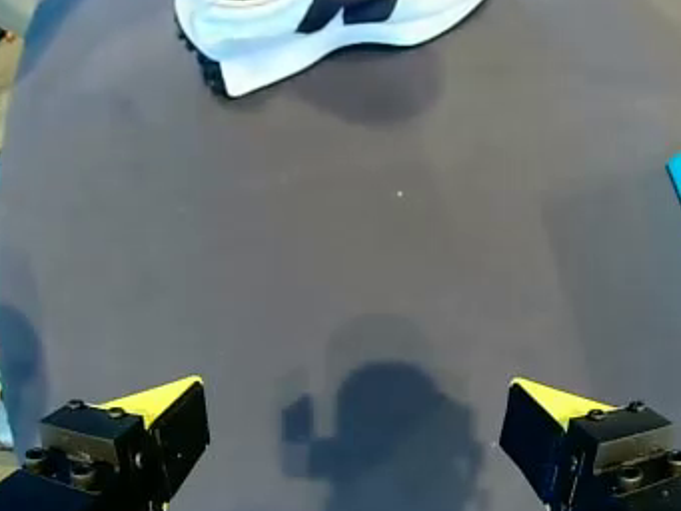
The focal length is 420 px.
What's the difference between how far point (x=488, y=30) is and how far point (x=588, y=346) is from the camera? approx. 6.1 cm
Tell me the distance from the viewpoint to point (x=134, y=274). approx. 30.4 cm
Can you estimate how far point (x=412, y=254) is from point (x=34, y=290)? approx. 33.2 cm
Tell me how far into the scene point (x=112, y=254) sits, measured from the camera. approx. 31.0 cm
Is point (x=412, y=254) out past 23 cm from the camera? yes
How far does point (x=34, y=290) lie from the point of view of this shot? approx. 31.0 cm
